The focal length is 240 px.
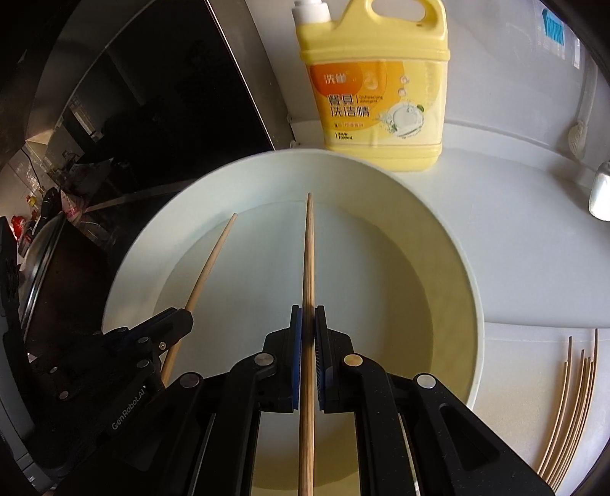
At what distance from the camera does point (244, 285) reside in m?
0.199

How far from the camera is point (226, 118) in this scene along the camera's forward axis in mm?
232

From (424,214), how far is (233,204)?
7.18 inches

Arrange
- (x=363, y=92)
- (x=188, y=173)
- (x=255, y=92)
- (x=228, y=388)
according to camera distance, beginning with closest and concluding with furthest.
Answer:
(x=228, y=388) < (x=363, y=92) < (x=255, y=92) < (x=188, y=173)

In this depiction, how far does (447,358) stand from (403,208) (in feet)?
0.337

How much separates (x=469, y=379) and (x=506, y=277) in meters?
0.141

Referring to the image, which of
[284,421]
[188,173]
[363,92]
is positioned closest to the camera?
[284,421]

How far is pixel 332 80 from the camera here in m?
0.165

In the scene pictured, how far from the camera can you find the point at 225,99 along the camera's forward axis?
207mm

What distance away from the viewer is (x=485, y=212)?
0.647 feet

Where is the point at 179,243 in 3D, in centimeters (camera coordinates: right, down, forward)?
(-13.7, -1.8, 22.7)

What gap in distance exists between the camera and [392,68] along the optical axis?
5.49 inches

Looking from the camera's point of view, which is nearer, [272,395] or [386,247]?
[272,395]

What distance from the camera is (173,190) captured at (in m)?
0.365

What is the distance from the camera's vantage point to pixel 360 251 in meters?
0.188

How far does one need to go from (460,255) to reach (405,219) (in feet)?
0.183

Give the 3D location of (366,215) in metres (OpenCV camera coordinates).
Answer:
(0.051, -0.038, 0.195)

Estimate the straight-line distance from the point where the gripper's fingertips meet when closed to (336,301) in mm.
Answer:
50

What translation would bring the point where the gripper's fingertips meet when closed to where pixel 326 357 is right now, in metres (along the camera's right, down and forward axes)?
(0.006, -0.002, -0.050)

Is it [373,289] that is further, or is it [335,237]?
[335,237]

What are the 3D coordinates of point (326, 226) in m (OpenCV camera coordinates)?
(0.018, -0.030, 0.207)

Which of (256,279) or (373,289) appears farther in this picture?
(256,279)

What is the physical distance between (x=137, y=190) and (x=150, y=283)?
33.2cm

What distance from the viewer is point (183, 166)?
1.046 feet

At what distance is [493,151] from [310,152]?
278mm

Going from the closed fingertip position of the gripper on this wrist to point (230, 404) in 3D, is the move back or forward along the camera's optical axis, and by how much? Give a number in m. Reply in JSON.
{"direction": "back", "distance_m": 0.075}

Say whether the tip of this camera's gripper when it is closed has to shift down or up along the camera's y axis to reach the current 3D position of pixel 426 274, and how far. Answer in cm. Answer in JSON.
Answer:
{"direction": "up", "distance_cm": 2.6}
